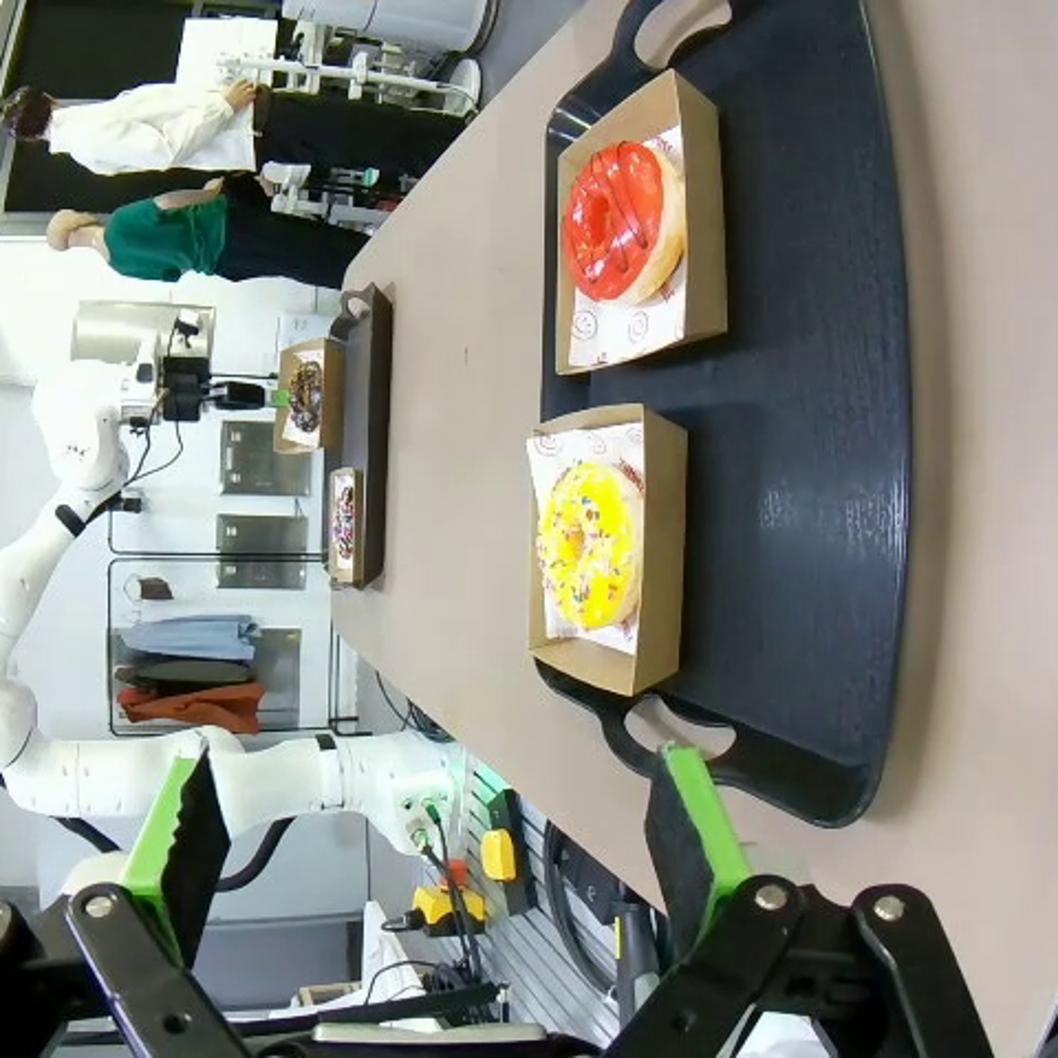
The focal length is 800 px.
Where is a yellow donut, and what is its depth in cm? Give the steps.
Location: (594, 516)
Endpoints: (590, 463), (590, 627)
Apparent size = 627 - 463 = 164 px
True size: about 8.7 cm
Distance from the camera = focal length * true size / apparent size = 800 * 8.7 / 164 = 42.4 cm
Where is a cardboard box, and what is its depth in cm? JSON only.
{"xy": [613, 671], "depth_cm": 39.9}
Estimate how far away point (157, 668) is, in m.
4.113
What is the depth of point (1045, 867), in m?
0.189
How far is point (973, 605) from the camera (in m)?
0.231
